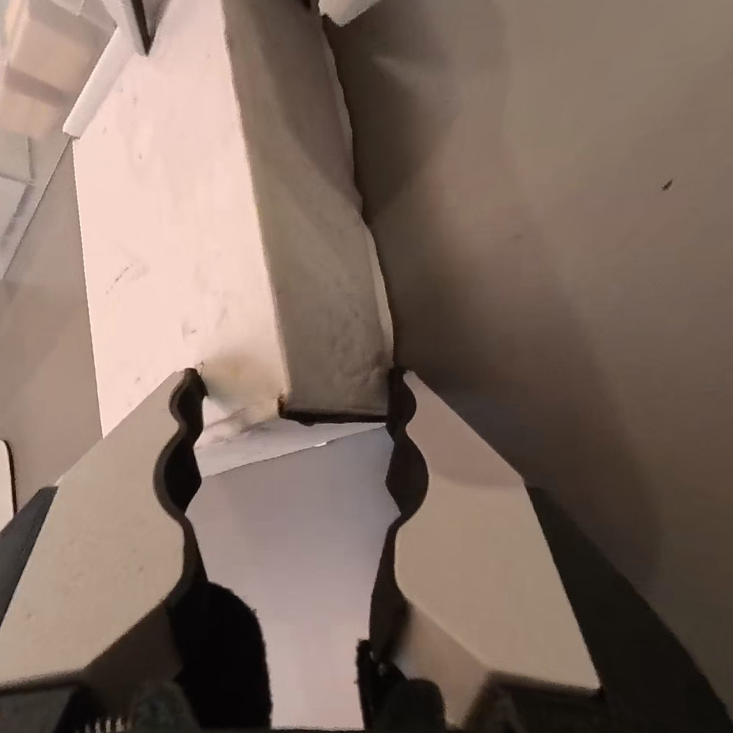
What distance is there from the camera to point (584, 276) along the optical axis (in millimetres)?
132

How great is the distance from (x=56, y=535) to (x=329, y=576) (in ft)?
0.376

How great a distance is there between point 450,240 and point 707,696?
0.121 meters

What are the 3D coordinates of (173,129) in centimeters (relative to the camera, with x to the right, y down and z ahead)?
(-6.3, -7.4, 15.9)

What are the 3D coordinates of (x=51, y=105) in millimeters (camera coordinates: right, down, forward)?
(-210, -169, 319)

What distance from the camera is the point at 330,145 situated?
0.549 ft

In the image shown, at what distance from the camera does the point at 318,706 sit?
0.164 meters

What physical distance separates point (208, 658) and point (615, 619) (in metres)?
0.159

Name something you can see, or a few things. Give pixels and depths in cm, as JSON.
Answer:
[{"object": "grey table", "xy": [595, 221], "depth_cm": 13.2}, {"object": "closed white mailer box", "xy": [175, 195], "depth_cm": 15.6}]

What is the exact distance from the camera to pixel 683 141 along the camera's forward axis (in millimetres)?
124

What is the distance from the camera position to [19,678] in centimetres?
5.0

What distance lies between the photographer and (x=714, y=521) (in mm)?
111

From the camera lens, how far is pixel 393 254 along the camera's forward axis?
0.166 meters

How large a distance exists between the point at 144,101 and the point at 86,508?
0.496 feet

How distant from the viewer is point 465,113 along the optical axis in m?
0.156
